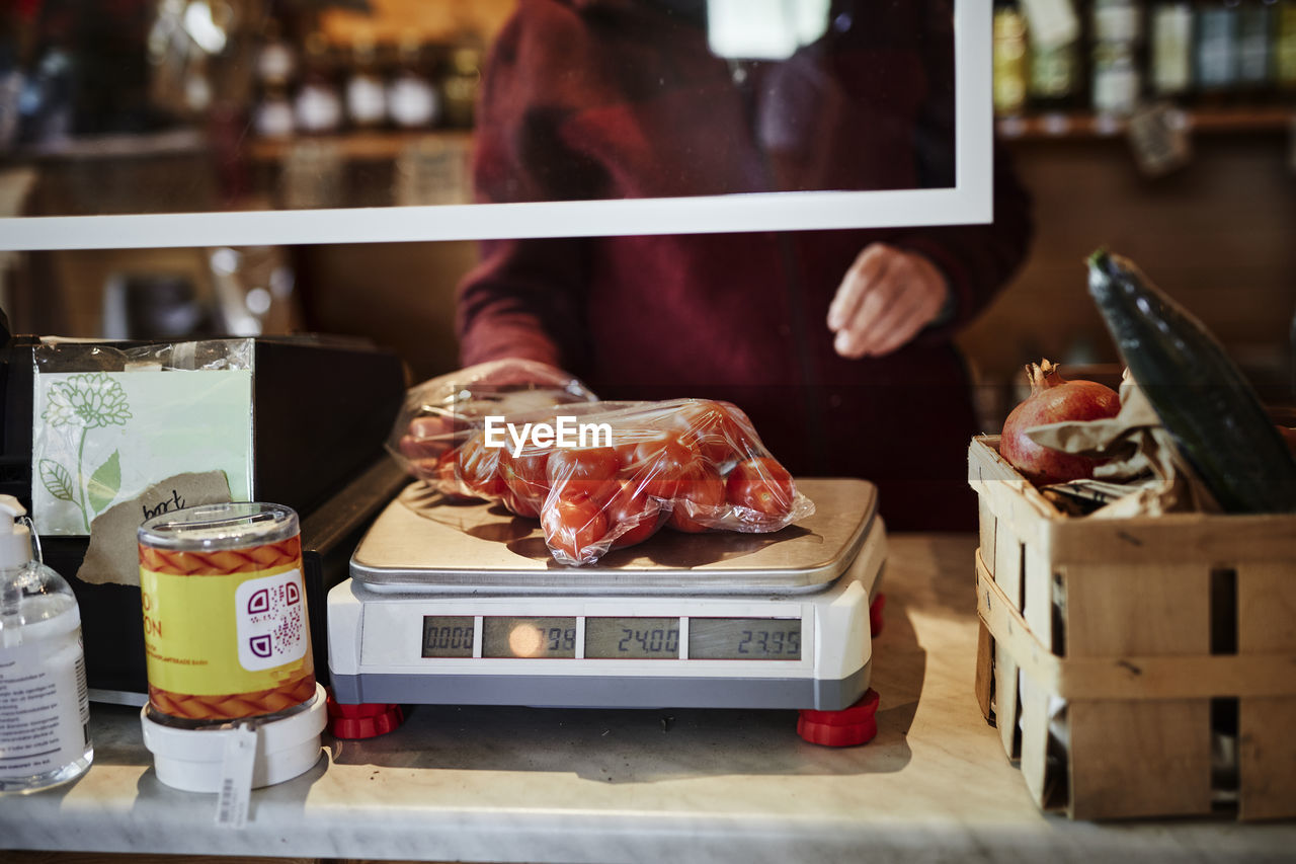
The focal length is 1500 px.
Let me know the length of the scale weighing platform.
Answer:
32.6 centimeters
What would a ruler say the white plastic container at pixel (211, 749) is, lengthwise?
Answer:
9.8 centimeters
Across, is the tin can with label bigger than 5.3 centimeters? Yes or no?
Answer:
yes
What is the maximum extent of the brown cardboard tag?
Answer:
11.3 centimeters
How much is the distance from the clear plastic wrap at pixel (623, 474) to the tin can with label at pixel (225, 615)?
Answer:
24.8 centimeters
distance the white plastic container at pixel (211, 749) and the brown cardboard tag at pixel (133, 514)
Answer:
17.3 centimeters
